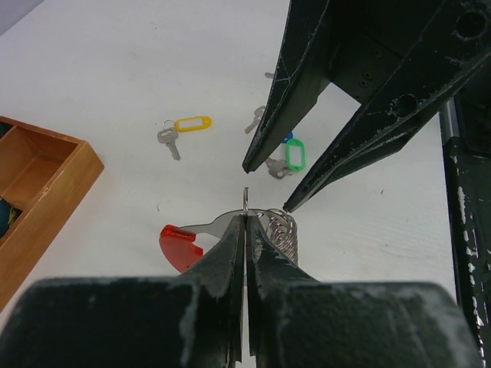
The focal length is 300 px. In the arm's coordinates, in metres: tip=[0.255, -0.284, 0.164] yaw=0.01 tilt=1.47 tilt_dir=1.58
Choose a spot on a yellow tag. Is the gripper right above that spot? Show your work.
Yellow tag: pixel (196, 123)
Where the gripper would land: (255, 295)
Error right in the picture ~ -0.072 m
Error up in the picture ~ 0.215 m
Picture right, in the arm's axes = (cos(yaw), sin(yaw)) = (cos(0.01), sin(0.01)) = (1.000, 0.010)
Picture up, in the arm's axes = (-sin(yaw), cos(yaw)) = (-0.010, 1.000)
Move = error right * picture right + error up * picture up = -0.072 * (1.000, 0.010) + 0.215 * (-0.010, 1.000) = (-0.074, 0.214) m
Target = tip + move = (0.255, -0.284) + (-0.074, 0.214) = (0.181, -0.070) m
Length of the move = sqrt((-0.074)**2 + 0.214**2) = 0.226 m
Lined up (within 0.02 m)? 0.226 >= 0.02, so no
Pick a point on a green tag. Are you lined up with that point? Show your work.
Green tag: pixel (295, 149)
Where the gripper would land: (255, 295)
Error right in the picture ~ 0.052 m
Error up in the picture ~ 0.166 m
Picture right, in the arm's axes = (cos(yaw), sin(yaw)) = (cos(0.01), sin(0.01)) = (1.000, 0.010)
Picture up, in the arm's axes = (-sin(yaw), cos(yaw)) = (-0.010, 1.000)
Move = error right * picture right + error up * picture up = 0.052 * (1.000, 0.010) + 0.166 * (-0.010, 1.000) = (0.050, 0.167) m
Target = tip + move = (0.255, -0.284) + (0.050, 0.167) = (0.305, -0.117) m
Length of the move = sqrt(0.050**2 + 0.167**2) = 0.174 m
Lined up (within 0.02 m)? 0.174 >= 0.02, so no
